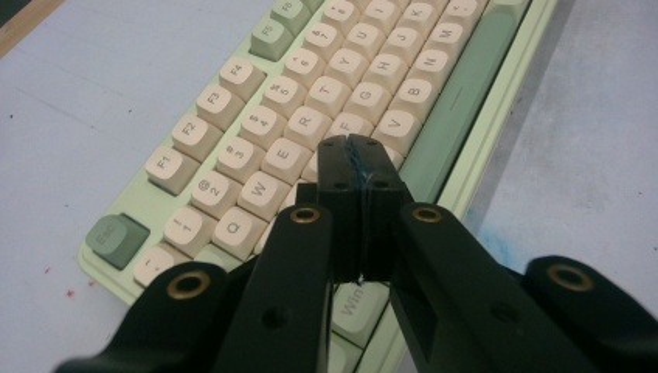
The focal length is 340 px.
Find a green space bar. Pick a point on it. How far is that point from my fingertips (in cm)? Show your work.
Where the fingertips would meet: pixel (344, 172), depth ≈ 10.8 cm
Green space bar: pixel (435, 151), depth ≈ 13.6 cm
Forward = object depth - fingertip depth = 13.6 - 10.8 = 2.8 cm
Right of the fingertips ≈ 3.8 cm
Down from the fingertips ≈ -1.0 cm
Straight-line distance = sqrt(forward^2 + right^2 + down^2) = sqrt(2.8^2 + 3.8^2 + (-1.0)^2) = 4.8 cm
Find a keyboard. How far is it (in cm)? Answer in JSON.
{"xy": [398, 72], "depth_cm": 15.8}
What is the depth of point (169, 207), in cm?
15.1
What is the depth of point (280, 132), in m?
0.156
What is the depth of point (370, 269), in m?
0.089
